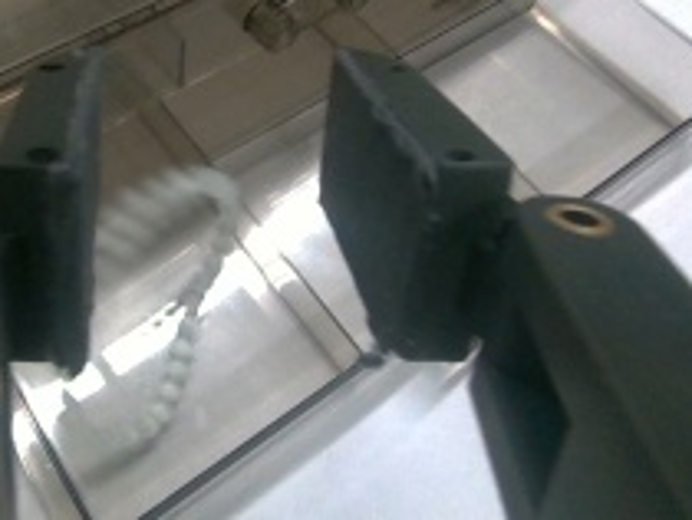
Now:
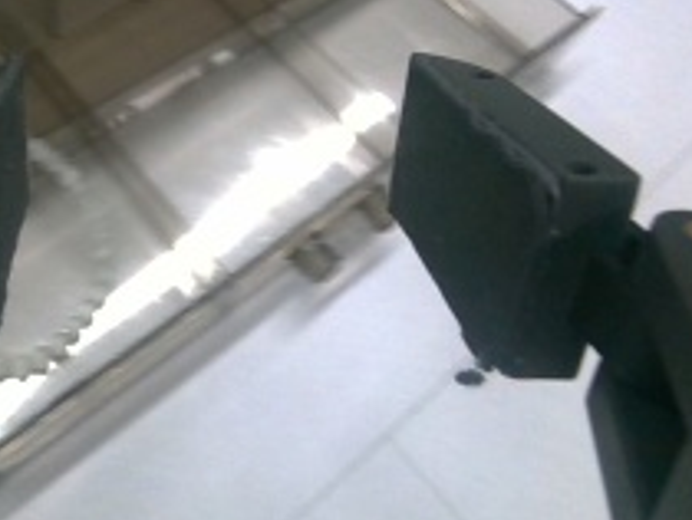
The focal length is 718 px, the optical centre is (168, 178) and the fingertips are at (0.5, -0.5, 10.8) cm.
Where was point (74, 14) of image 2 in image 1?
[200, 63]
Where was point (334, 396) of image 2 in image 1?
[469, 485]
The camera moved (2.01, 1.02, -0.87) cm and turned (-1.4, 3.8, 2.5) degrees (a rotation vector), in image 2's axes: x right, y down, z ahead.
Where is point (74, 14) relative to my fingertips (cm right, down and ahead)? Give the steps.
In image 1: (200, 63)
Lens distortion: small
With the camera's turn undone = (200, 63) rotated by (1.4, -3.8, -2.5) degrees = (147, 45)
Parallax in x = 147 − 74 = 73 px
Pixels from centre = 147 − 168 = -21 px
Depth = (focal length × move right − pixels from centre × move ahead) / parallax = (718 × 2.01 − (-21) × (-0.87)) / 73 = (1443.18 − 18.27) / 73 = 1424.91 / 73 = 19.5 cm
Right of the camera = (x − centre x) × depth / focal length = (74 − 168) × 19.5 / 718 = -2.6 cm
Down from the camera = (y − centre y) × depth / focal length = (14 − 178) × 19.5 / 718 = -4.5 cm
From the fingertips = (right, down, depth) − fingertips = (-2.6, -4.5, 19.5) − (0.5, -0.5, 10.8) = (-3.1, -4.0, 8.7) cm
Between the fingers? no
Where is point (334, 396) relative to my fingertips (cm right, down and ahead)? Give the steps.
In image 1: (469, 485)
Lens distortion: small
With the camera's turn undone = (469, 485) rotated by (1.4, -3.8, -2.5) degrees = (424, 445)
Parallax in x = 424 − 334 = 90 px
Pixels from centre = 424 − 168 = 256 px
Depth = (focal length × move right − pixels from centre × move ahead) / parallax = (718 × 2.01 − 256 × (-0.87)) / 90 = (1443.18 − (-222.72)) / 90 = 1665.9 / 90 = 18.5 cm
Right of the camera = (x − centre x) × depth / focal length = (334 − 168) × 18.5 / 718 = 4.3 cm
Down from the camera = (y − centre y) × depth / focal length = (396 − 178) × 18.5 / 718 = 5.6 cm
From the fingertips = (right, down, depth) − fingertips = (4.3, 5.6, 18.5) − (0.5, -0.5, 10.8) = (3.8, 6.1, 7.7) cm
Between the fingers? no
